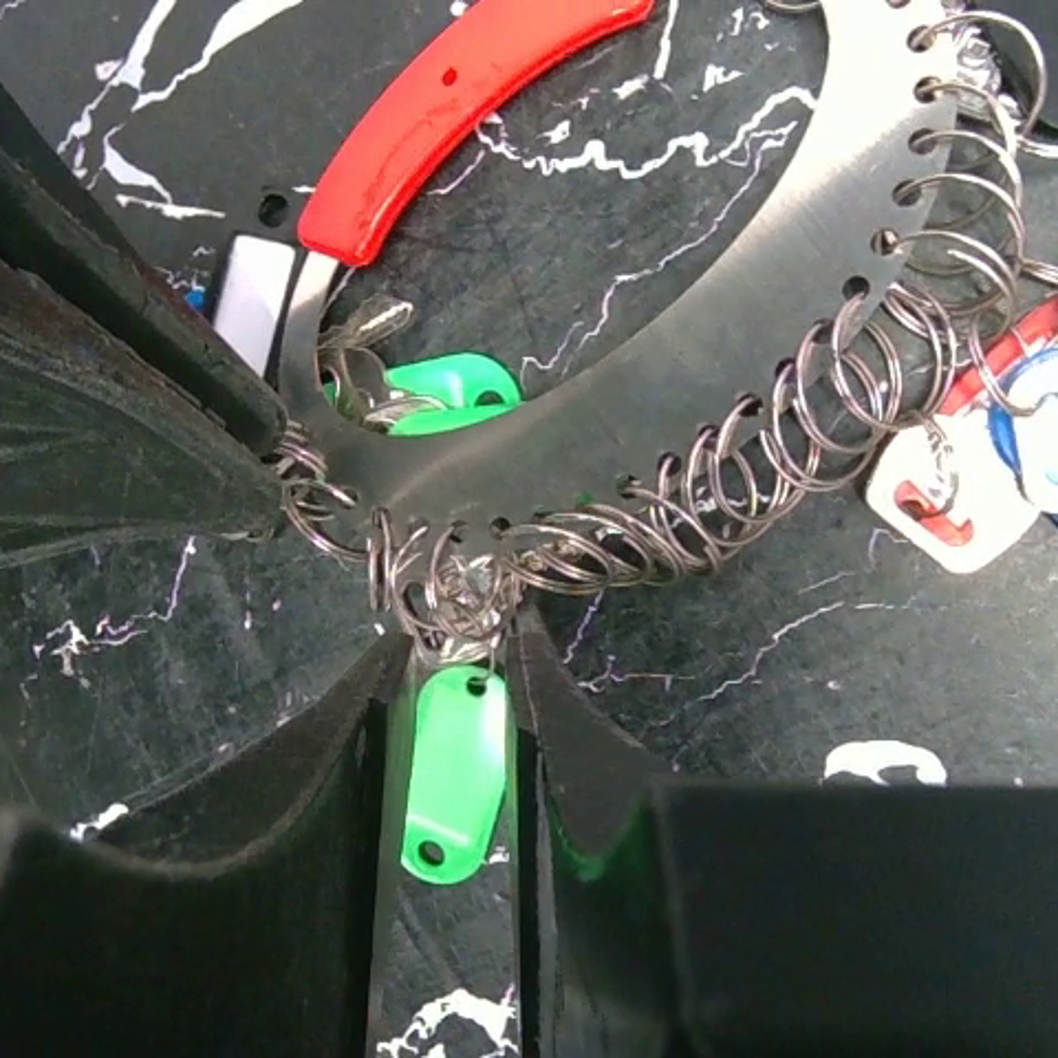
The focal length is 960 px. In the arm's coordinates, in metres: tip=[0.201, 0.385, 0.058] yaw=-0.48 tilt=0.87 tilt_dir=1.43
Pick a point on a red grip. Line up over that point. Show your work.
Red grip: at (492, 65)
Spot straight below the gripper: (530, 617)
Offset right in the picture ≈ -0.004 m
Offset up in the picture ≈ 0.101 m
Picture right, in the arm's axes = (cos(yaw), sin(yaw)) = (cos(-0.48), sin(-0.48)) = (0.887, -0.462)
Picture up, in the arm's axes = (-sin(yaw), cos(yaw)) = (0.462, 0.887)
Move = offset right * picture right + offset up * picture up = -0.004 * (0.887, -0.462) + 0.101 * (0.462, 0.887) = (0.043, 0.091) m
New position = tip + move = (0.201, 0.385) + (0.043, 0.091) = (0.244, 0.476) m
Length of the move = sqrt(0.043^2 + 0.091^2) = 0.101 m
Lined up before moving (within 0.02 m)? 0.101 >= 0.02, so no
